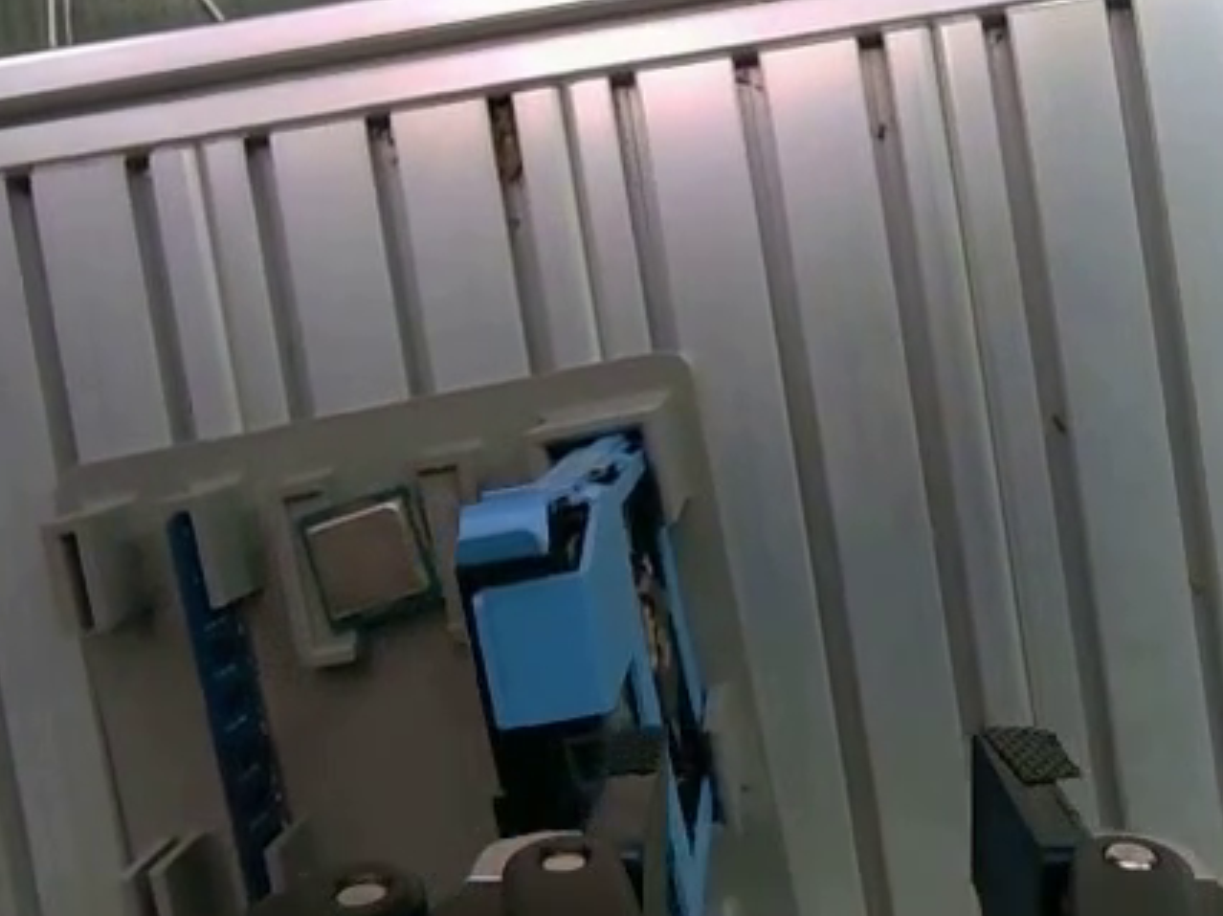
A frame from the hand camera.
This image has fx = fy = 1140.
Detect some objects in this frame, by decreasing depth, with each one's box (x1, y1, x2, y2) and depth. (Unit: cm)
1. square computer chip: [296, 488, 442, 629], 34.7 cm
2. blue plastic part: [167, 514, 290, 902], 34.6 cm

